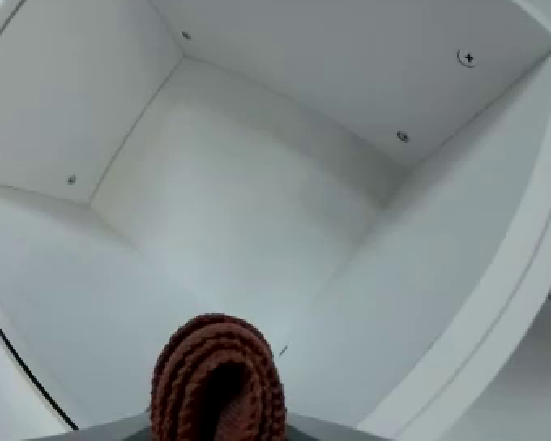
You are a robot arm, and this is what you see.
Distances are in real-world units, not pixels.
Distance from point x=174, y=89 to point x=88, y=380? 40.9 centimetres
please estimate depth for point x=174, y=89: 36.6 centimetres
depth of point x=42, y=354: 8.3 centimetres
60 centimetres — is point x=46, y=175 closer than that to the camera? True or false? True
